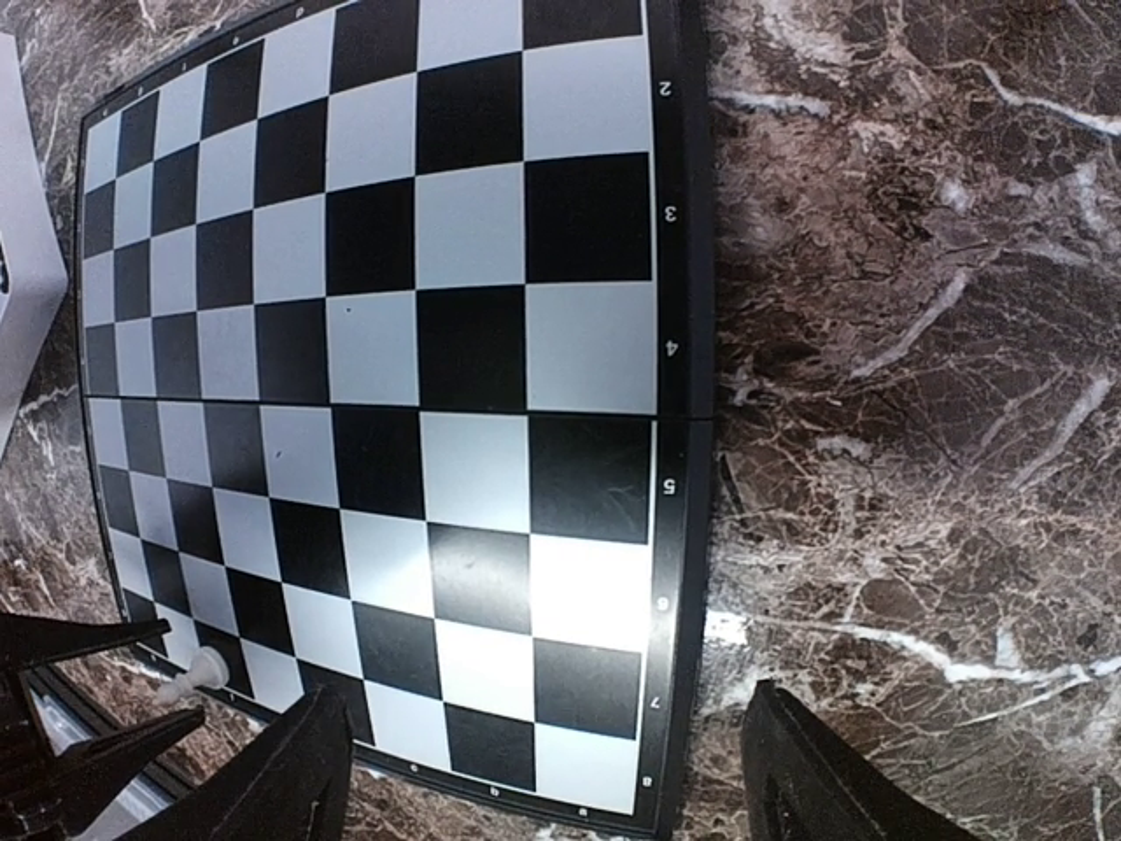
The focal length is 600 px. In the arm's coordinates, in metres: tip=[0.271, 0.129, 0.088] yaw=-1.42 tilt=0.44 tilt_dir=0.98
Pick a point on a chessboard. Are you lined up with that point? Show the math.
Chessboard: pixel (394, 237)
Going straight down, the gripper lands at: (624, 587)
Gap right in the image ≈ -0.064 m
Gap up in the image ≈ 0.092 m
Image right, in the arm's axes = (cos(yaw), sin(yaw)) = (cos(-1.42), sin(-1.42)) = (0.150, -0.989)
Image up, in the arm's axes = (-sin(yaw), cos(yaw)) = (0.989, 0.150)
Move = gap right × image right + gap up × image up = -0.064 × (0.150, -0.989) + 0.092 × (0.989, 0.150) = (0.081, 0.077) m
Target = tip + move = (0.271, 0.129) + (0.081, 0.077) = (0.352, 0.206) m
Length of the move = √(0.081² + 0.077²) = 0.112 m
Lined up (within 0.02 m)? 0.112 ≥ 0.02, so no
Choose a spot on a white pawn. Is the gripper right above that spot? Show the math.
White pawn: pixel (207, 673)
Going straight down, the gripper lands at: (624, 587)
Gap right in the image ≈ -0.169 m
Gap up in the image ≈ -0.070 m
Image right, in the arm's axes = (cos(yaw), sin(yaw)) = (cos(-1.42), sin(-1.42)) = (0.150, -0.989)
Image up, in the arm's axes = (-sin(yaw), cos(yaw)) = (0.989, 0.150)
Move = gap right × image right + gap up × image up = -0.169 × (0.150, -0.989) + (-0.070) × (0.989, 0.150) = (-0.095, 0.157) m
Target = tip + move = (0.271, 0.129) + (-0.095, 0.157) = (0.176, 0.286) m
Length of the move = √((-0.095)² + 0.157²) = 0.184 m
Lined up (within 0.02 m)? 0.184 ≥ 0.02, so no
